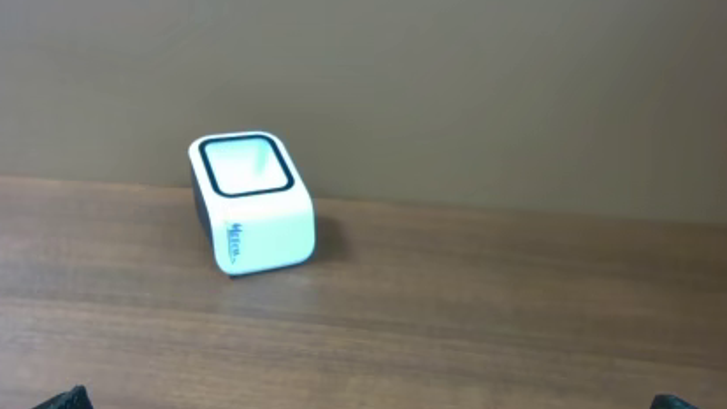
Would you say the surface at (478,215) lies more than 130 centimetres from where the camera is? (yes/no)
no
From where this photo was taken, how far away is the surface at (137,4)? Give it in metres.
0.565 metres
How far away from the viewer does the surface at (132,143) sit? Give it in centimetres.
63.2 centimetres
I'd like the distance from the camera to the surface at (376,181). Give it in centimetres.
62.5 centimetres
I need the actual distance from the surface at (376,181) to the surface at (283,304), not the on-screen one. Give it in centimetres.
22.0 centimetres
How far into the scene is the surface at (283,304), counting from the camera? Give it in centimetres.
44.7 centimetres
